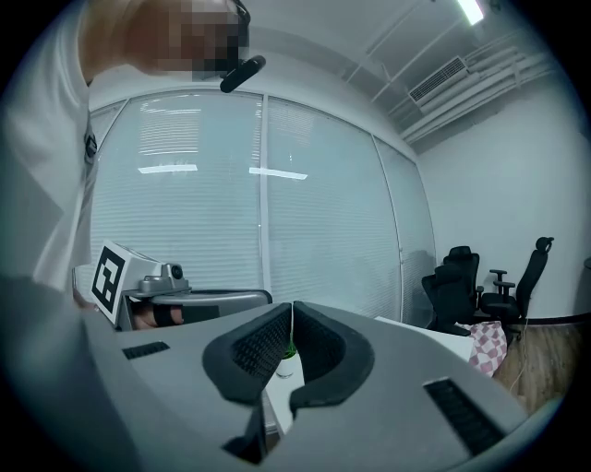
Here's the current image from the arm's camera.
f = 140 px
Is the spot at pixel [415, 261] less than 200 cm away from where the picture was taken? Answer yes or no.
Yes

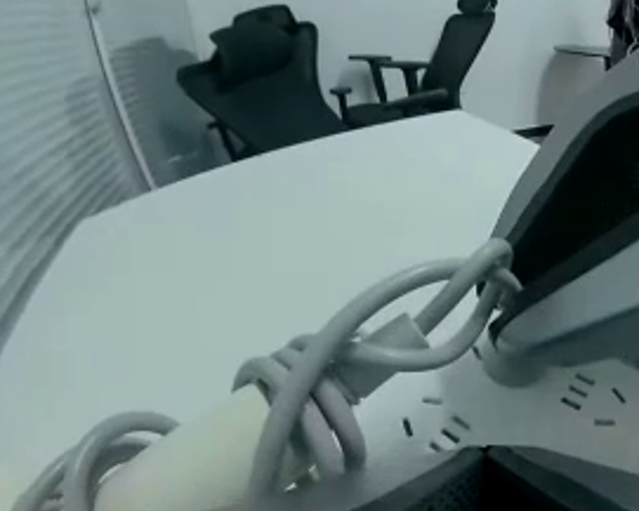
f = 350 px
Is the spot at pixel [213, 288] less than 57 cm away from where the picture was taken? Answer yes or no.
Yes

